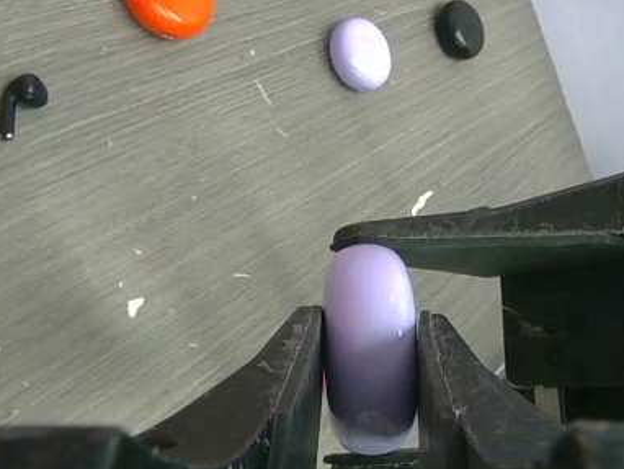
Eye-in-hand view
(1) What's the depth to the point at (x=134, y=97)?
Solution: 34.2 centimeters
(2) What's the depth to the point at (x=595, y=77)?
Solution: 66.8 centimeters
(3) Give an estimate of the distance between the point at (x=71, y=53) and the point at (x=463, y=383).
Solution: 29.0 centimeters
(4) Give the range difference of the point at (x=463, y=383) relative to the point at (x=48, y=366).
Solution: -19.8 centimeters
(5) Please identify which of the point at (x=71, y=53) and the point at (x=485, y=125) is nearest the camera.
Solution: the point at (x=71, y=53)
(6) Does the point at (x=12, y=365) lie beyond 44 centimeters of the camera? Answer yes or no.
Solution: no
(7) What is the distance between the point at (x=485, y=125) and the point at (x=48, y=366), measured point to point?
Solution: 39.9 centimeters
